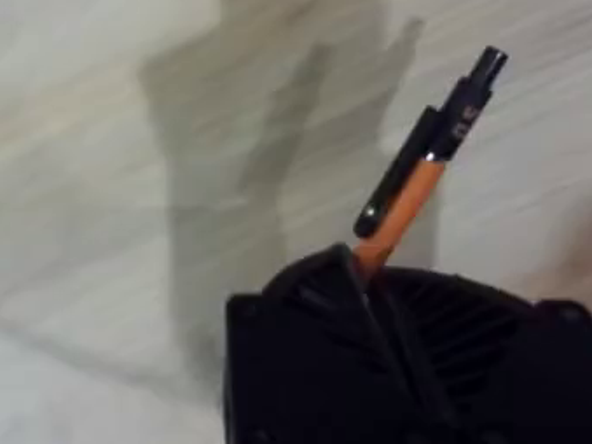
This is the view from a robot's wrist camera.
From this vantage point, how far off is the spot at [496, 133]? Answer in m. Its depth is about 0.265 m.
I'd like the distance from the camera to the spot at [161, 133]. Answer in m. 0.241 m from the camera.
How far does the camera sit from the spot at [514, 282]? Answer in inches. About 11.2 in.
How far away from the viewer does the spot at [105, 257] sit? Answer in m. The spot at [105, 257] sits about 0.251 m away.
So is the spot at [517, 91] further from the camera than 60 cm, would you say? no
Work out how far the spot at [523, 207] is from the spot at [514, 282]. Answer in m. roughly 0.033 m
